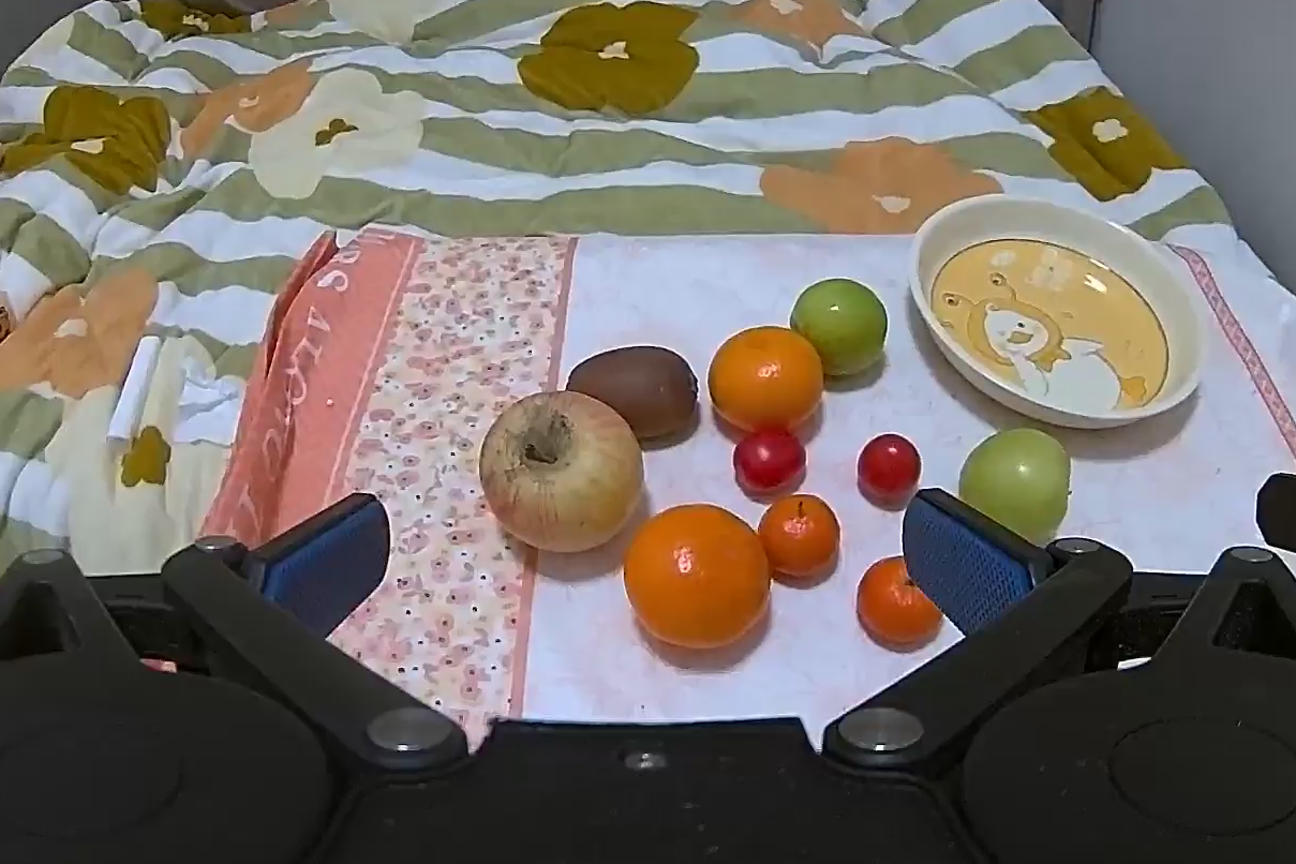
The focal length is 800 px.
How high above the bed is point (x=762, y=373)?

3.8 cm.

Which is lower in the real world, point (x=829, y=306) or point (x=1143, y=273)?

Point (x=1143, y=273).

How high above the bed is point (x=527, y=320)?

0.0 cm.

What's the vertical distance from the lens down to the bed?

32.8 cm.

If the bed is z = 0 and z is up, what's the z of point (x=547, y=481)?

5.4 cm.

